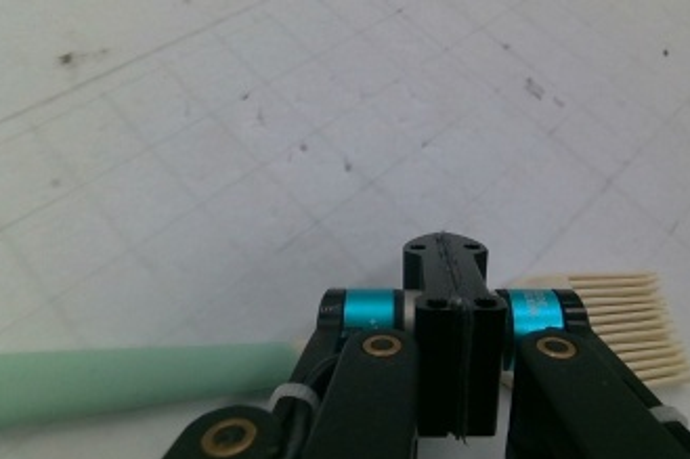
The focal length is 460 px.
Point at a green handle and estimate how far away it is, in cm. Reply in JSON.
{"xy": [28, 386], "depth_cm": 9.5}
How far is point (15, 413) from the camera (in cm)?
9.3
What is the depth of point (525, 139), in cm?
14.7
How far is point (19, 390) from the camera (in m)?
0.094
